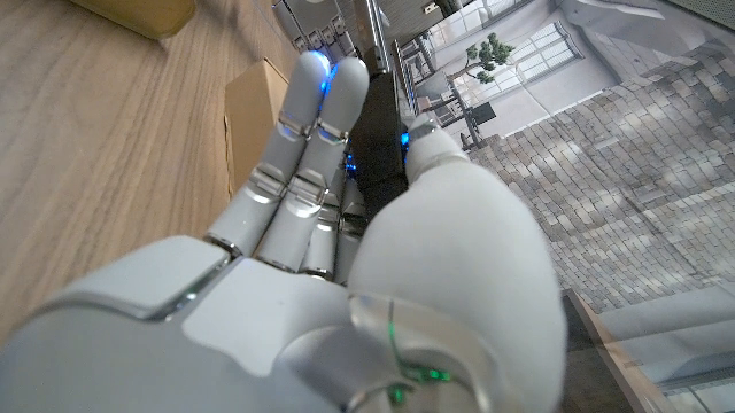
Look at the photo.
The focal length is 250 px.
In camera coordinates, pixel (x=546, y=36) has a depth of 74.5 cm.
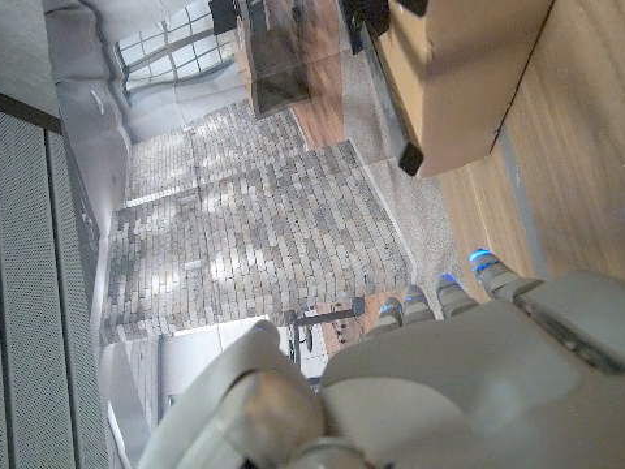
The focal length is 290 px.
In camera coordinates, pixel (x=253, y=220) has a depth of 61.4 cm.
